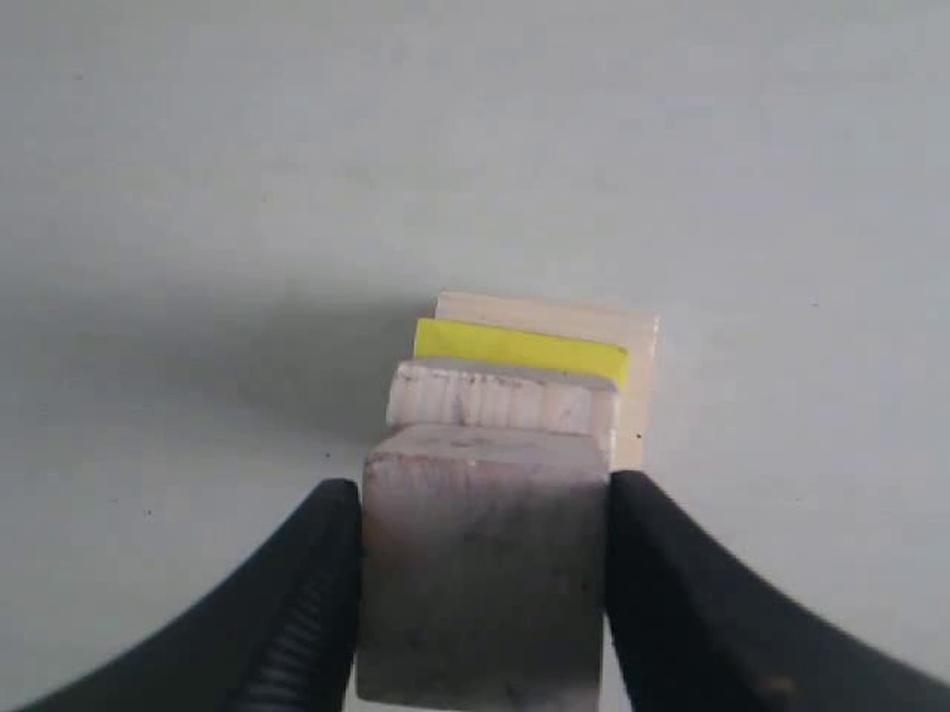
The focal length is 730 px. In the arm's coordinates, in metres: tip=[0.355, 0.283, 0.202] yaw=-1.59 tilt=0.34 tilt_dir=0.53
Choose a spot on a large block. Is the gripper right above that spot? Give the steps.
Large block: at (483, 601)
Going straight down, the gripper lands at: (481, 532)
Error right in the picture ≈ 0.002 m
Error up in the picture ≈ -0.006 m
Picture right, in the arm's axes = (cos(yaw), sin(yaw)) = (cos(-1.59), sin(-1.59)) = (-0.019, -1.000)
Picture up, in the arm's axes = (-sin(yaw), cos(yaw)) = (1.000, -0.019)
Move = error right × picture right + error up × picture up = 0.002 × (-0.019, -1.000) + (-0.006) × (1.000, -0.019) = (-0.006, -0.002) m
New position = tip + move = (0.355, 0.283) + (-0.006, -0.002) = (0.349, 0.281) m
Distance to move = √((-0.006)² + (-0.002)²) = 0.006 m
Lined up (within 0.02 m)? 0.006 < 0.02, so yes
